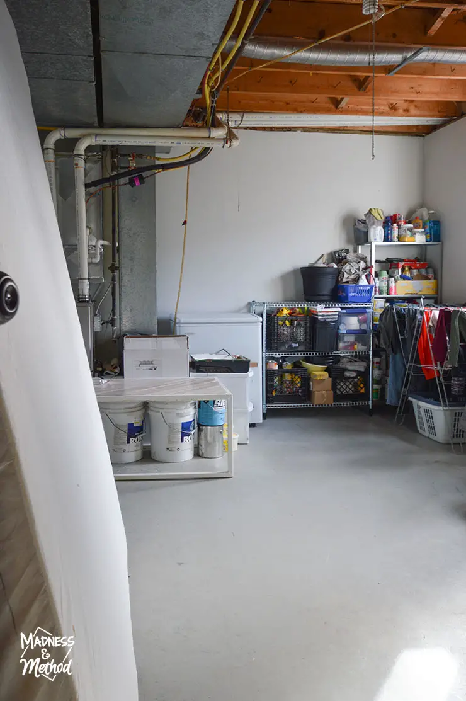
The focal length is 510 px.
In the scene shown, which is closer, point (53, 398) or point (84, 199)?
point (53, 398)

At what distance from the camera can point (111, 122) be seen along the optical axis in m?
3.43

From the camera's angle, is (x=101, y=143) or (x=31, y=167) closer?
(x=31, y=167)

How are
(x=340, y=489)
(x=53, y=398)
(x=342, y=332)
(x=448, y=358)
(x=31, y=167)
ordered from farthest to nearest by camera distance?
(x=342, y=332), (x=448, y=358), (x=340, y=489), (x=31, y=167), (x=53, y=398)

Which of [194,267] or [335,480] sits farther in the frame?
[194,267]

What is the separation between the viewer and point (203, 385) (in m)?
3.69

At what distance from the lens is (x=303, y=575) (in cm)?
233

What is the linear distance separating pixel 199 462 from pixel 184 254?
8.50 feet

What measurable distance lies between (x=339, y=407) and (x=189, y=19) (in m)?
4.40

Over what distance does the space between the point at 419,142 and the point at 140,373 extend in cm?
423

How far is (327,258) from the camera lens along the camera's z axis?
18.9 ft

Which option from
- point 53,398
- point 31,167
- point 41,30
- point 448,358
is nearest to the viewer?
point 53,398

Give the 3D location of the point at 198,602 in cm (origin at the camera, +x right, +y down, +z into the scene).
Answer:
(-15, 105, 213)

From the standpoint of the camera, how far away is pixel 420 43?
12.6ft

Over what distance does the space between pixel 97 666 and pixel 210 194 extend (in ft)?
16.8

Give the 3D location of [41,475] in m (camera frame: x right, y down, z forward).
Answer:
(-0.29, 0.19, 0.78)

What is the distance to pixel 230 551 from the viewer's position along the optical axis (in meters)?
2.56

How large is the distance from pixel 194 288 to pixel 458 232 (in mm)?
2825

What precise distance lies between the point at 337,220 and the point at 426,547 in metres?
4.00

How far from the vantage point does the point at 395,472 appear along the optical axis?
3701mm

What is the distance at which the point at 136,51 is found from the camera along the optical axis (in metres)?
2.39

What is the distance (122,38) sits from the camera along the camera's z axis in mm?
2252

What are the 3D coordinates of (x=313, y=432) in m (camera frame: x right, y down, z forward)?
(0.76, 0.77, 4.83)
